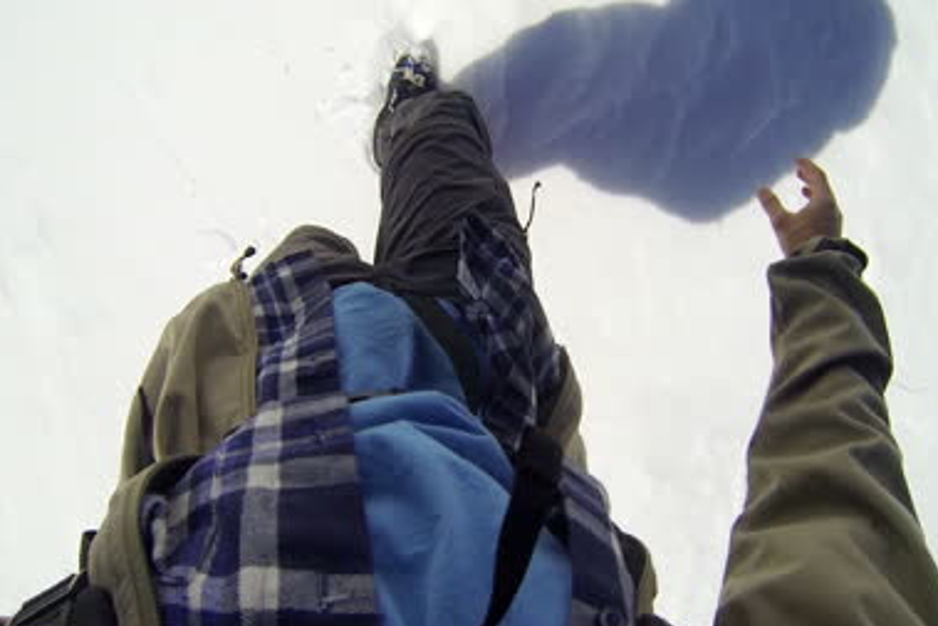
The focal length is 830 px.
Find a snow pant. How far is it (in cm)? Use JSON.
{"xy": [421, 201], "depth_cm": 126.8}
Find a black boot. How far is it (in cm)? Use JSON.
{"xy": [397, 92], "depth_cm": 160.1}
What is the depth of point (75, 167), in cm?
159.3
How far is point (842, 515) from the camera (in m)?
0.704
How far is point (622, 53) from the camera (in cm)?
159.0
